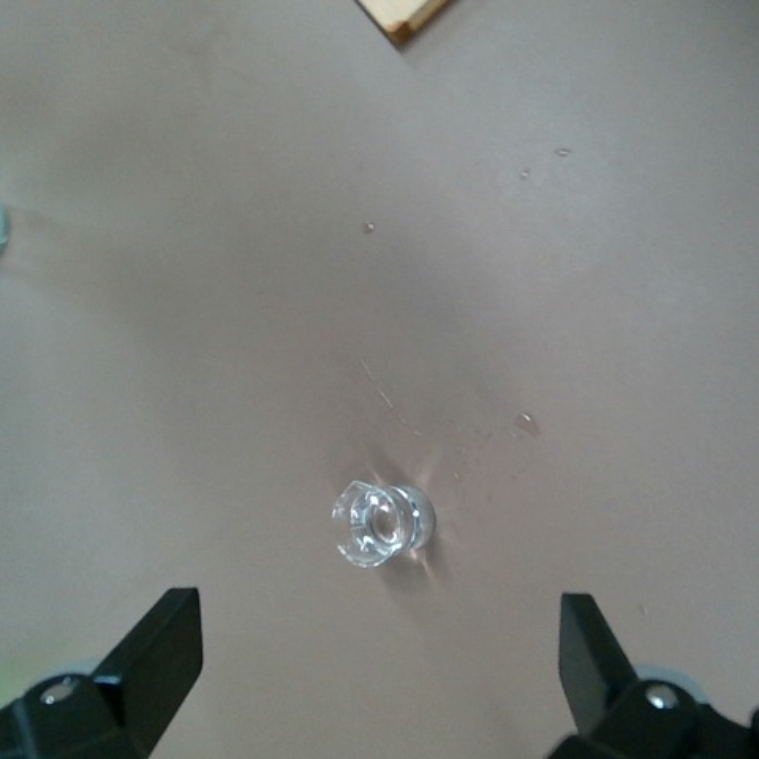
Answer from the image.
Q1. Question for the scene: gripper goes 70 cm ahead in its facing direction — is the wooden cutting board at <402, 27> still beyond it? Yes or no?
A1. No.

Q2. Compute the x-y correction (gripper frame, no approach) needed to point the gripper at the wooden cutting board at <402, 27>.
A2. 0.4 cm left, 29.2 cm up.

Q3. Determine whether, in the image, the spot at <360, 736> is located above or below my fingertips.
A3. Below.

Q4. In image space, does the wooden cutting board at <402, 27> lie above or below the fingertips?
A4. Above.

